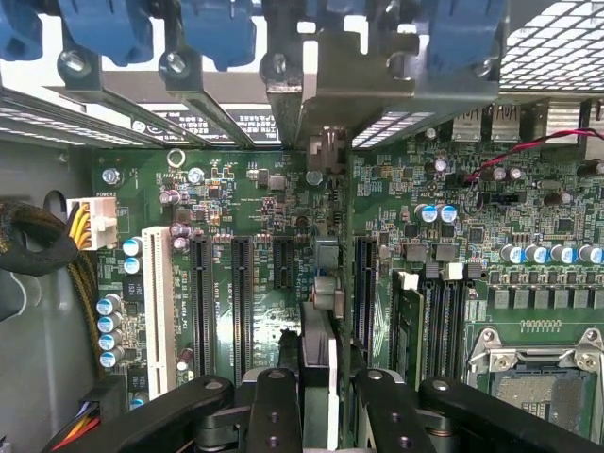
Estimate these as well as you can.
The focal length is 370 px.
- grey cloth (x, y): can't see any grey cloth
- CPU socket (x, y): x=538, y=377
